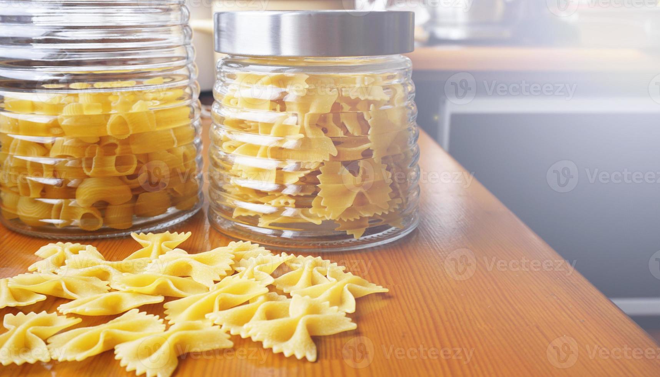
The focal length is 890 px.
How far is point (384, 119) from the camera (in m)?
0.460
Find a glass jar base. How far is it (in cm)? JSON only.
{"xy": [307, 240], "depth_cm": 46.3}
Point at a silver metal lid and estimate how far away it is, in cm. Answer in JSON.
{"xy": [313, 32], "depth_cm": 43.1}
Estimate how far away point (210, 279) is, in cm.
42.9
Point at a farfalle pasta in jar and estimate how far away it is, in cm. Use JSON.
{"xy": [313, 130], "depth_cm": 44.7}
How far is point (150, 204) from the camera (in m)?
0.487
